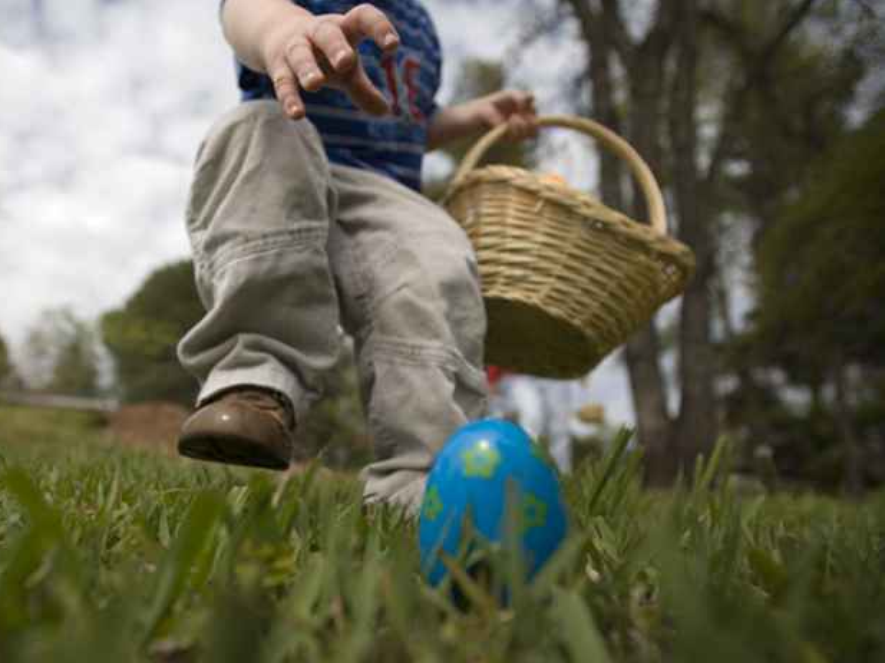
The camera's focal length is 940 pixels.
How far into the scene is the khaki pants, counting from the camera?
The range from the camera to the khaki pants is 91.4 cm.

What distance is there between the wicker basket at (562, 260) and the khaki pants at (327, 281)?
Measured point to point, the wicker basket at (562, 260) and the khaki pants at (327, 281) are 25.6 cm apart.

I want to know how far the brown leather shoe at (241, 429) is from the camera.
The depth of the brown leather shoe at (241, 429) is 77.4 cm.

